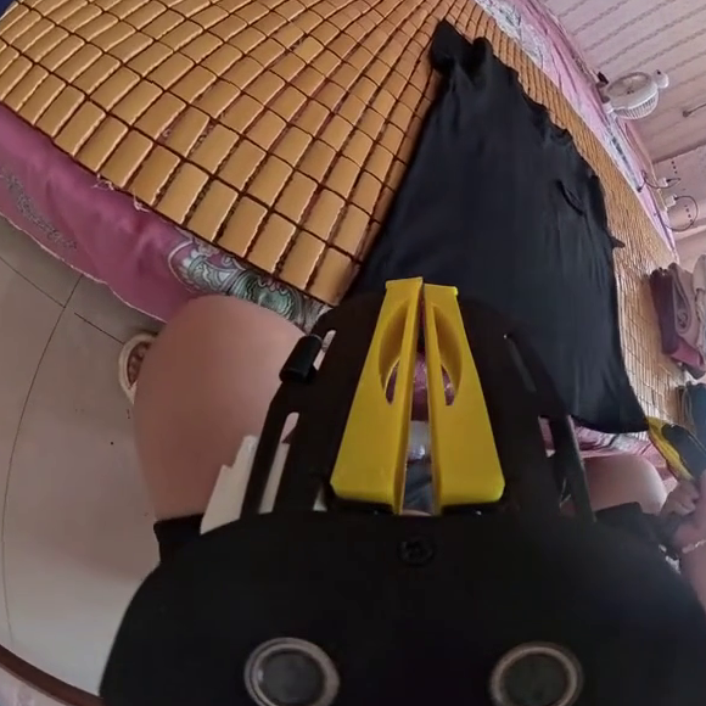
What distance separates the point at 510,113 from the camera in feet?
1.320

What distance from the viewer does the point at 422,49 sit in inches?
12.86

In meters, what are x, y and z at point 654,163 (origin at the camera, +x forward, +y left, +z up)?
(1.394, -1.923, 1.158)

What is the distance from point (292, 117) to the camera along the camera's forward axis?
0.234m

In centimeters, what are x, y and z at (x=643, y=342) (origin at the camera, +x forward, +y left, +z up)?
(54.9, -59.6, -0.8)

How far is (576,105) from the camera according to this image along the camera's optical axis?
2.082 ft

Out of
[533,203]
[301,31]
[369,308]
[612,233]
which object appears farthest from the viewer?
[612,233]

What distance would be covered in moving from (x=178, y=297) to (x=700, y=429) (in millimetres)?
1077

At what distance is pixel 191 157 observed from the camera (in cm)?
19.7

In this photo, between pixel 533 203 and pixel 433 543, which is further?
pixel 533 203

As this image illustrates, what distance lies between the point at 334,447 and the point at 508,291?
311mm

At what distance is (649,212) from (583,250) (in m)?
0.840

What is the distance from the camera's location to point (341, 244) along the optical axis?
0.243 metres

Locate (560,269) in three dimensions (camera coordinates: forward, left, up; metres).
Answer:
(0.389, -0.274, 0.104)

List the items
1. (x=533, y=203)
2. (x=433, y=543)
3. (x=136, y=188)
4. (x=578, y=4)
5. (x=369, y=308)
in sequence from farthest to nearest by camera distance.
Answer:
(x=578, y=4) → (x=533, y=203) → (x=136, y=188) → (x=369, y=308) → (x=433, y=543)

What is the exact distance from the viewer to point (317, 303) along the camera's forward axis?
245mm

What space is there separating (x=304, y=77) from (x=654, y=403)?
82.8 cm

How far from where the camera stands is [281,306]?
24.6cm

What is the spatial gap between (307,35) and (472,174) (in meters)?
0.234

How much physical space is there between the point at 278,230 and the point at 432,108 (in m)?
0.244

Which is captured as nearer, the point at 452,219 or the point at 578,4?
the point at 452,219

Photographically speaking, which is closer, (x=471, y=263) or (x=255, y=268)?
(x=255, y=268)

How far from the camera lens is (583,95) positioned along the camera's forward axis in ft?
2.333
